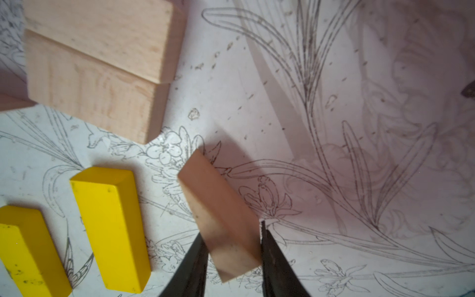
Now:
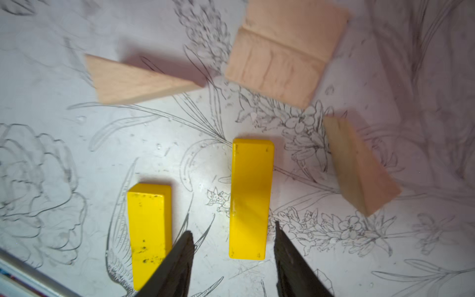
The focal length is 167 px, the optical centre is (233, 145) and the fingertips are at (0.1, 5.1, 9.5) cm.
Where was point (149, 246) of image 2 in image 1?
[23, 270]
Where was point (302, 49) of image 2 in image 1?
[117, 64]
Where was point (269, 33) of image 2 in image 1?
[65, 39]
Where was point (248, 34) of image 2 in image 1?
[38, 40]
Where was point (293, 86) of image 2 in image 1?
[119, 115]
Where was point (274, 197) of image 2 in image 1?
[153, 229]
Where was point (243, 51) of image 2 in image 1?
[40, 65]
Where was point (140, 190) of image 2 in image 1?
[5, 215]
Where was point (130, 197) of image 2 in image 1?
out of view
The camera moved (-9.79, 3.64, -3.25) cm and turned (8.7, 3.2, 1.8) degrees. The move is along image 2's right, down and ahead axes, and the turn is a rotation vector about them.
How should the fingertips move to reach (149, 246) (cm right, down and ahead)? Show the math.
Same point in image 1: (23, 270)
Lens distortion: small
Corrected for the turn = (23, 270) rotated by (-8.7, -3.2, -1.8) degrees = (-34, 338)
Shift in x = -34 - 149 = -183 px
Pixels from centre = -34 - 233 = -267 px
Depth = (focal length · move right - pixels from centre · move ahead) / shift = (167 · (-9.79) - (-267) · (-3.25)) / (-183) = (-1634.93 - 867.75) / (-183) = -2502.68 / (-183) = 13.7 cm
Right of the camera ≈ -6.9 cm
Down from the camera ≈ 7.8 cm
Offset = (right, down, depth) - fingertips = (-6.9, 7.8, 13.7) - (0.1, 5.1, 9.5) = (-7.0, 2.7, 4.2) cm
Between the fingers? no
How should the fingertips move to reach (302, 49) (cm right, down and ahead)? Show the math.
Same point in image 1: (117, 64)
Lens distortion: small
Corrected for the turn = (117, 64) rotated by (-8.7, -3.2, -1.8) degrees = (108, 94)
Shift in x = 108 - 302 = -194 px
Pixels from centre = 108 - 233 = -125 px
Depth = (focal length · move right - pixels from centre · move ahead) / shift = (167 · (-9.79) - (-125) · (-3.25)) / (-194) = (-1634.93 - 406.25) / (-194) = -2041.18 / (-194) = 10.5 cm
Right of the camera ≈ 4.4 cm
Down from the camera ≈ -5.6 cm
Offset = (right, down, depth) - fingertips = (4.4, -5.6, 10.5) - (0.1, 5.1, 9.5) = (4.3, -10.7, 1.0) cm
Between the fingers? no
